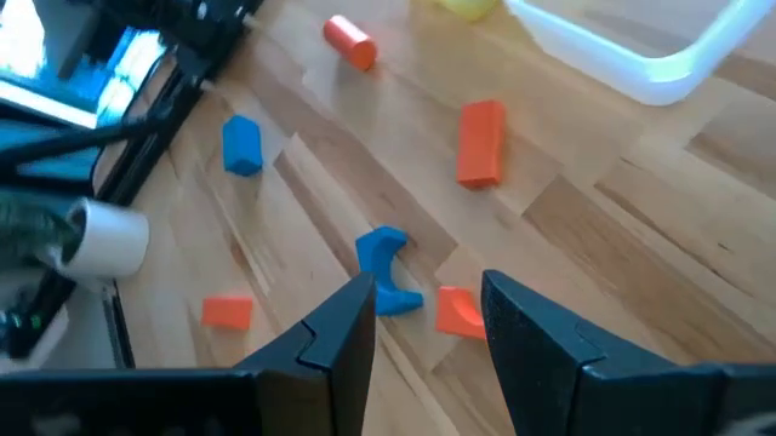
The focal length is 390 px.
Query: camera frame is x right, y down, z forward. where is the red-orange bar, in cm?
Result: (6.3, -5.5, 28.6)
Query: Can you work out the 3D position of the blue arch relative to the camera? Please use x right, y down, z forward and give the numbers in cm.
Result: (-0.5, 4.2, 31.3)
